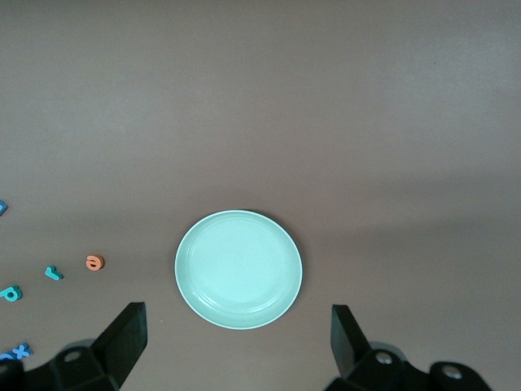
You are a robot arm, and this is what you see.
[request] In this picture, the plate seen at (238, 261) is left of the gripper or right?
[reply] Confirmed: left.
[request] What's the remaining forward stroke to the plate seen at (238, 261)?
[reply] It's 33.5 cm.
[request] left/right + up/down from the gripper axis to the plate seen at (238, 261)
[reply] Shift 2.5 cm to the left and 8.2 cm down.
